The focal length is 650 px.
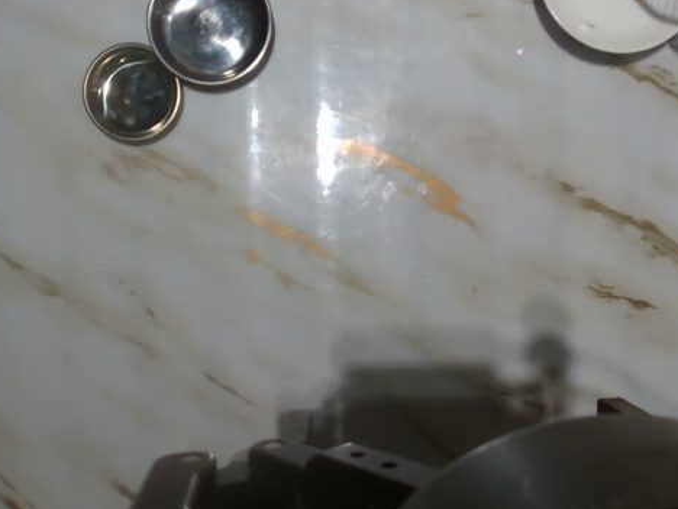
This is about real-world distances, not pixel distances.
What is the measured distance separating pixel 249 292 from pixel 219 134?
0.104 m

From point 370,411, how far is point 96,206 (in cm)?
22.2

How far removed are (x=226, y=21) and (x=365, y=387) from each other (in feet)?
0.827

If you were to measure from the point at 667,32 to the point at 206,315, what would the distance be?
347 mm

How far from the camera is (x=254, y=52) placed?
1.372 ft

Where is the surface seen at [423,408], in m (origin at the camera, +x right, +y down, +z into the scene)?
(0.055, 0.100, 0.428)

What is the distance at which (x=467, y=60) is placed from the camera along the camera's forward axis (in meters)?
0.425

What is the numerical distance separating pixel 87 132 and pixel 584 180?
322 mm

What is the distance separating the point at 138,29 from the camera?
16.68 inches

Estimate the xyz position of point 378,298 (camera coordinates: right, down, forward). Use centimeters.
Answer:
(2.6, 2.8, 42.7)

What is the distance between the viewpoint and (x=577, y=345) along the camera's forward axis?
428 millimetres

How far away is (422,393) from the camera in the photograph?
0.428m

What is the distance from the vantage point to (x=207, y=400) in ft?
1.398

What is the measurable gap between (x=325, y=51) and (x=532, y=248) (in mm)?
185

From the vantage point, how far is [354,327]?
16.81 inches

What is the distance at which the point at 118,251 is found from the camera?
425 millimetres

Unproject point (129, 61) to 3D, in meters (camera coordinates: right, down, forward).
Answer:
(-0.134, -0.123, 0.420)

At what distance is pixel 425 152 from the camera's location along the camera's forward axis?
42.6 centimetres
